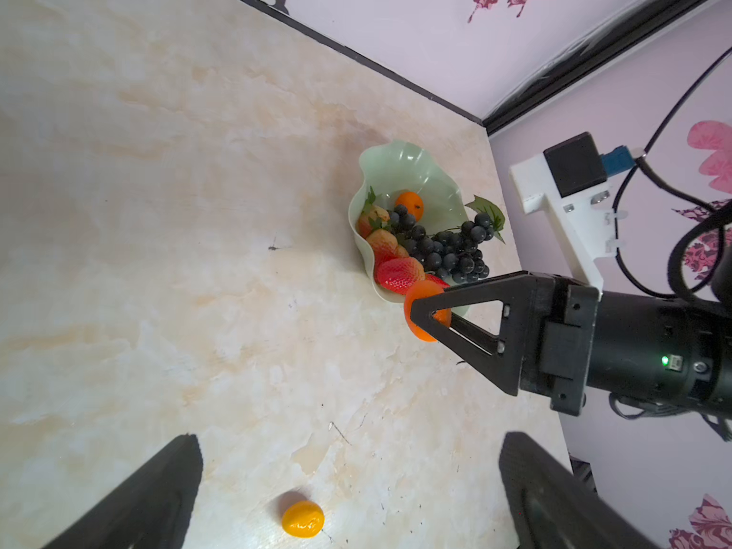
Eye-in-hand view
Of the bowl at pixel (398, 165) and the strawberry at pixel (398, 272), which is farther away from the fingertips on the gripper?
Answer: the bowl
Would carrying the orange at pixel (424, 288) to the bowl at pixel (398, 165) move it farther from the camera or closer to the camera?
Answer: farther
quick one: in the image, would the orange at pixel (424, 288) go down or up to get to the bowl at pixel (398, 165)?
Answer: up
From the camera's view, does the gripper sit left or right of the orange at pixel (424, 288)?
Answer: left
